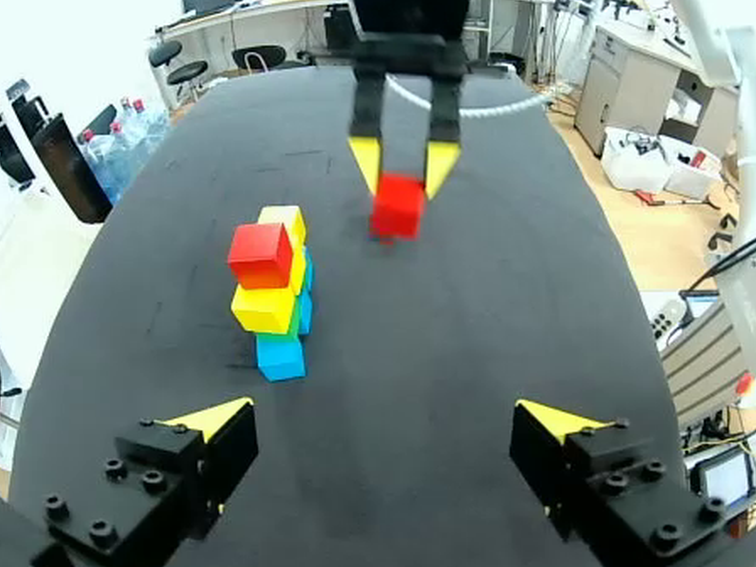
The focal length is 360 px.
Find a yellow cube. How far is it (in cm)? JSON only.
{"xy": [262, 309], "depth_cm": 20.6}
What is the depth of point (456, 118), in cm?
21.5
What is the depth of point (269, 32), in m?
2.50
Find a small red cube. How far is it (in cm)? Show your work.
Location: (402, 193)
Endpoints: (392, 236), (405, 175)
Span in pixels = sqrt((405 - 392)^2 + (236 - 175)^2) = 62 px
Actual span: about 4.1 cm
Depth = focal length * actual span / span in pixels = 360 * 4.1 / 62 = 23.8 cm
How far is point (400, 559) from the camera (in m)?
0.18
